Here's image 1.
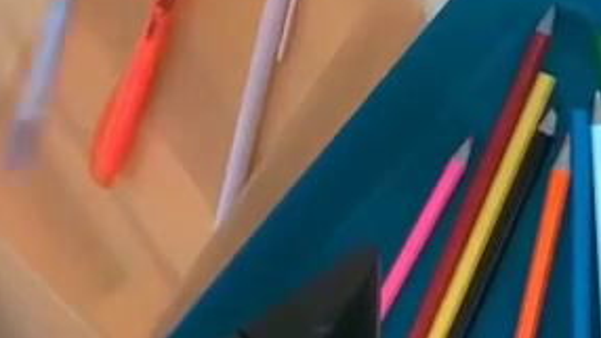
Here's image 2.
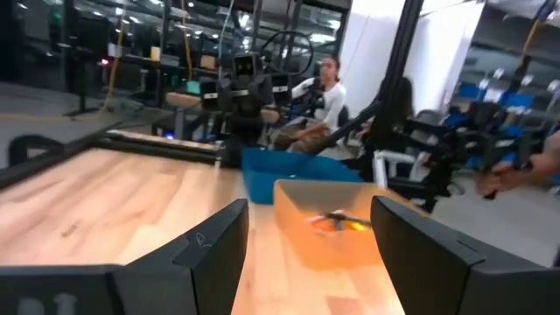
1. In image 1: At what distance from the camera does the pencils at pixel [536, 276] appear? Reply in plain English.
Roughly 25.6 cm.
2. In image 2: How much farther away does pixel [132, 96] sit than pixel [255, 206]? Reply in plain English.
379.3 cm, approximately.
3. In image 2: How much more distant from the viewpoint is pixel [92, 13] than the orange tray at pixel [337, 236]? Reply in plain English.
I'd say 357.4 cm.
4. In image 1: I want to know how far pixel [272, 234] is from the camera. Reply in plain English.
Estimated at 26.0 cm.
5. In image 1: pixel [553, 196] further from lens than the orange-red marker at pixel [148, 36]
no
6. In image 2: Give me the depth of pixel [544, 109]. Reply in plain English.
About 420.1 cm from the camera.
